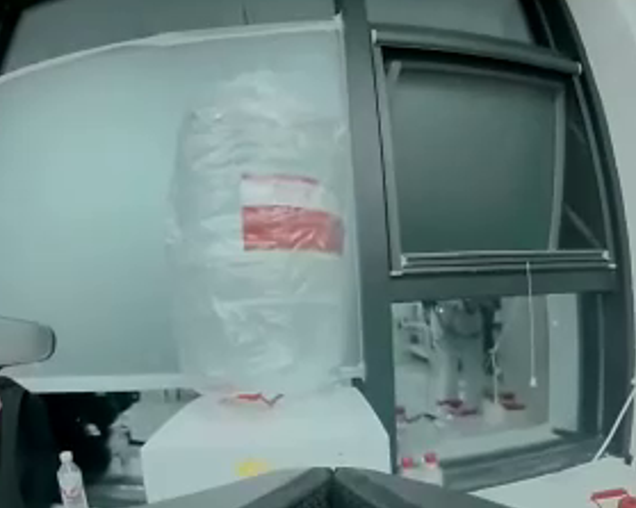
which one closer to camera, the spot at (x=302, y=14) or the spot at (x=621, y=440)? The spot at (x=621, y=440) sits closer.
Out of the spot at (x=308, y=208) and the spot at (x=527, y=217), which one is the farther away? The farther one is the spot at (x=527, y=217).
How much distance lies between the spot at (x=308, y=208) and the spot at (x=527, y=217), point to point? approx 1073mm
Looking at this photo, what's the depth of the spot at (x=438, y=178)? Roughly 1153mm.
Of the spot at (x=557, y=254) and the spot at (x=536, y=247), which one is farther from the camera? My answer is the spot at (x=536, y=247).
Give an estimate of the distance between the spot at (x=536, y=247) and the spot at (x=557, y=254). Just about 162mm.
Between the spot at (x=302, y=14) and the spot at (x=438, y=178), what's the distance? About 896mm.
